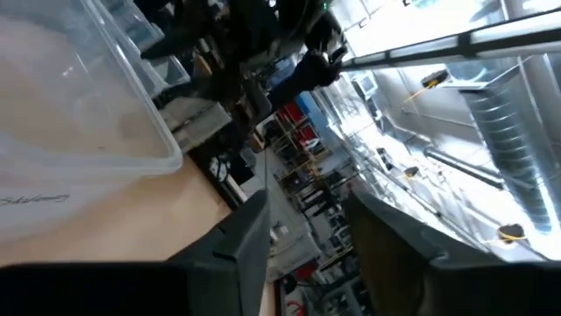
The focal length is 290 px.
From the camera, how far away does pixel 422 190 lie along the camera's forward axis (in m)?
4.90

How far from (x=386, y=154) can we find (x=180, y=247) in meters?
5.12

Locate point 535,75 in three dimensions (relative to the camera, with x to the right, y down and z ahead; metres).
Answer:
(2.093, -0.654, 2.297)

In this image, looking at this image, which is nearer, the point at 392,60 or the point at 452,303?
the point at 452,303

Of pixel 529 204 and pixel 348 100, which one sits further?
pixel 348 100

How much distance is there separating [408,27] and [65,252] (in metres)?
3.95

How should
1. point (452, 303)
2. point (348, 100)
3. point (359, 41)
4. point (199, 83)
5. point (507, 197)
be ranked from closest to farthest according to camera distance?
point (452, 303) < point (199, 83) < point (507, 197) < point (359, 41) < point (348, 100)

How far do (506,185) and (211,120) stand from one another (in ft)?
11.10

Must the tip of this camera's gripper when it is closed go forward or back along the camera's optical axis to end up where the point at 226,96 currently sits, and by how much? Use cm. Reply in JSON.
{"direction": "forward", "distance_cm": 22.7}

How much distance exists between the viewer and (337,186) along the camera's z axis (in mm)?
4921

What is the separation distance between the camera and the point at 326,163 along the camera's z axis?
200.16 inches

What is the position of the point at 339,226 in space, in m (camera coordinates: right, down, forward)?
(1.028, 1.183, 4.741)

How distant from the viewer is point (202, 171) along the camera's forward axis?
73.8 cm

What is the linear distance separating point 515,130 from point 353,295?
7.926ft

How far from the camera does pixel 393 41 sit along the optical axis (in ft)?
12.50

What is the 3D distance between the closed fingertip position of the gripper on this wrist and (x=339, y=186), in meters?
4.95

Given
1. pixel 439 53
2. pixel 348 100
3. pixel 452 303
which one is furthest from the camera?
pixel 348 100

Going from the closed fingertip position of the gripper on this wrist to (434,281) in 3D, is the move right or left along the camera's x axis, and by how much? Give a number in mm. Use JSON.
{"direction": "right", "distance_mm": 22}

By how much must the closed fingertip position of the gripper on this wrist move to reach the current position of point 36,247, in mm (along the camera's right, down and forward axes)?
(-236, 67, 154)

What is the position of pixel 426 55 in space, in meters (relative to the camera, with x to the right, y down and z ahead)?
(1.236, -0.830, 2.354)

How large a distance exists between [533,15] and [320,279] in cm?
332.5

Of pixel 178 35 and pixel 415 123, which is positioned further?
pixel 415 123

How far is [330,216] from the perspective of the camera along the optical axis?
4.79 meters

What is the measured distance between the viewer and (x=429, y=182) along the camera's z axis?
4.74m

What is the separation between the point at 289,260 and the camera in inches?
27.06

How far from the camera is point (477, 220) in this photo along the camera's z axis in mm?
3934

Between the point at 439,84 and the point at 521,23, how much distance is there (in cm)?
180.1
